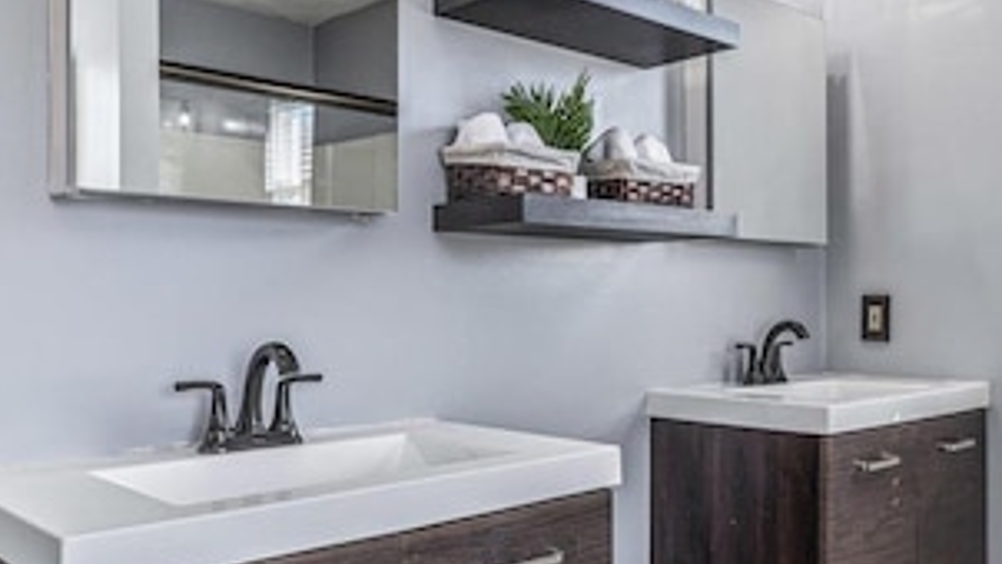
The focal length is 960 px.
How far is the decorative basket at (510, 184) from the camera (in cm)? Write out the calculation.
Opposite edges: (445, 182), (576, 177)
Real size ≈ 26.4 cm
Size in the image = √((576 - 445)² + (182 - 177)²) = 131 px
Depth = focal length · real size / size in the image = 960 · 26.4 / 131 = 193.5 cm
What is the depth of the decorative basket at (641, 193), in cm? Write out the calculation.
Opposite edges: (586, 187), (695, 196)
Real size ≈ 24.4 cm
Size in the image = √((695 - 586)² + (196 - 187)²) = 109 px
Depth = focal length · real size / size in the image = 960 · 24.4 / 109 = 214.9 cm
